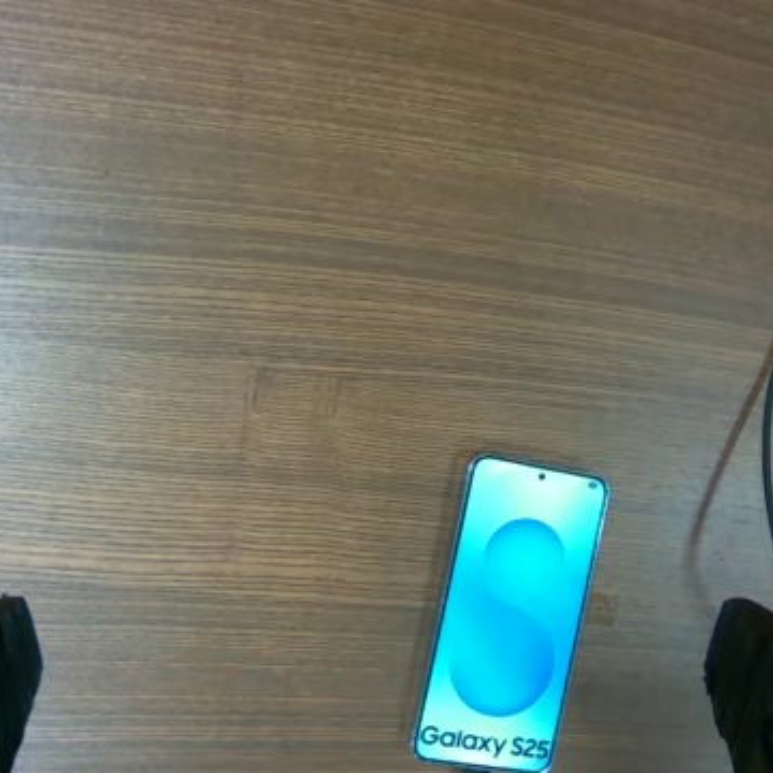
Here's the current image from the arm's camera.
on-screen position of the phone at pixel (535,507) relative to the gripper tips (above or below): Above.
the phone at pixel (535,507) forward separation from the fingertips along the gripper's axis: 19.9 cm.
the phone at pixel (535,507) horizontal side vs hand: Right.
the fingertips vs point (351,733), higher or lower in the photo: Higher.
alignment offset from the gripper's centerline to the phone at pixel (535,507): Right: 7.3 cm, down: 12.2 cm.
